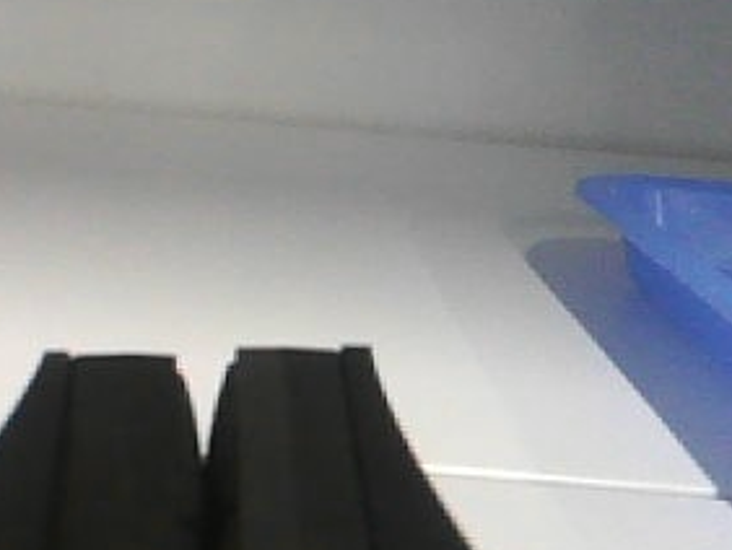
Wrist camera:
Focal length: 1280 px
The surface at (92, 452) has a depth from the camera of 10 centimetres.
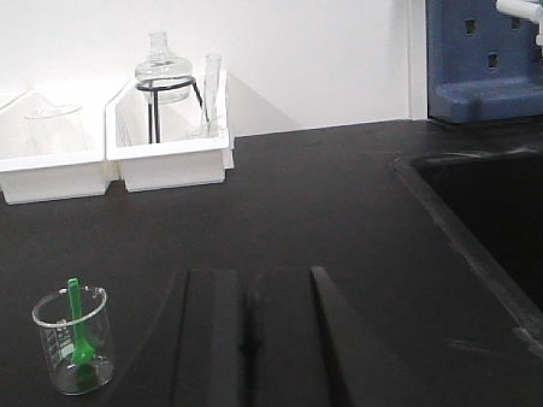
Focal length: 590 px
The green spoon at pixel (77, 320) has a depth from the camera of 39 centimetres.
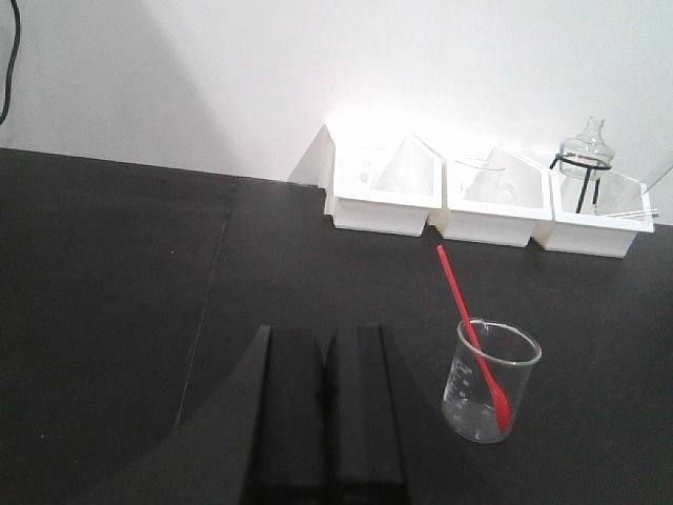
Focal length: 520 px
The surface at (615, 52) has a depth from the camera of 88 centimetres.
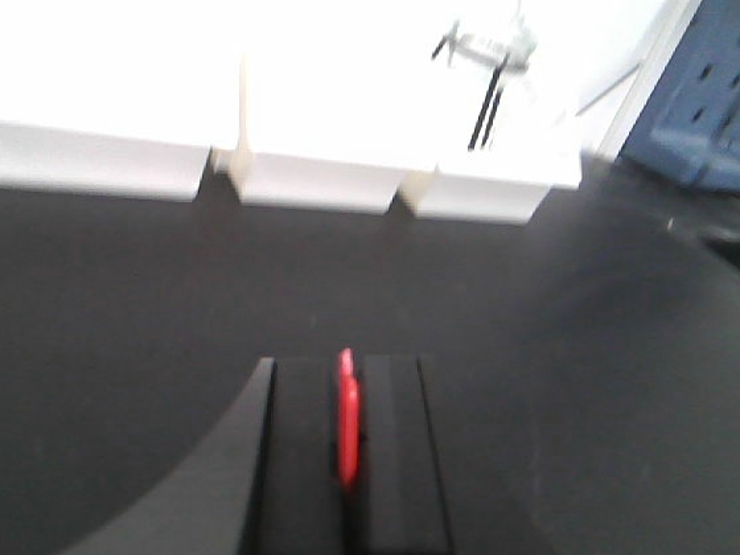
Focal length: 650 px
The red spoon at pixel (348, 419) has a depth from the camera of 10 centimetres.
